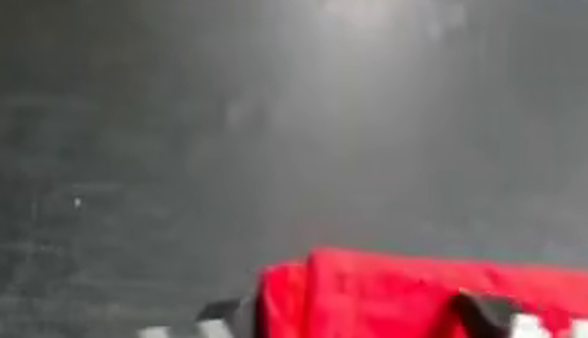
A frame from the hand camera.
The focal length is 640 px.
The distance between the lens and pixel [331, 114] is 0.324 metres.
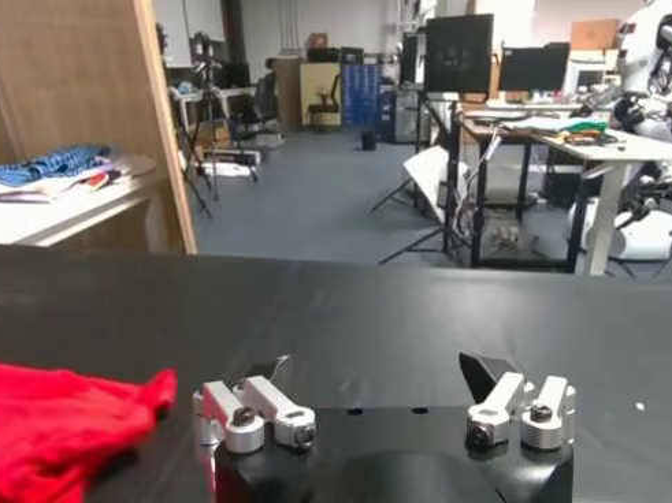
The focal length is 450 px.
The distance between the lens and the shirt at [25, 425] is 0.317 metres.
